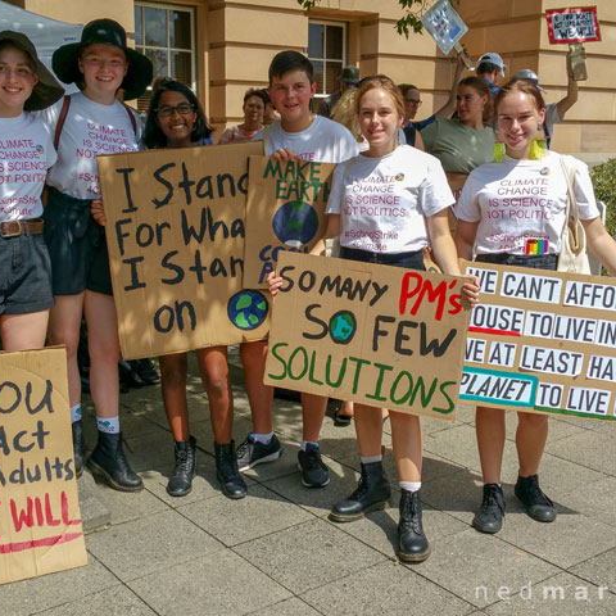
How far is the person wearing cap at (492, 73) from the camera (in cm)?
711.7
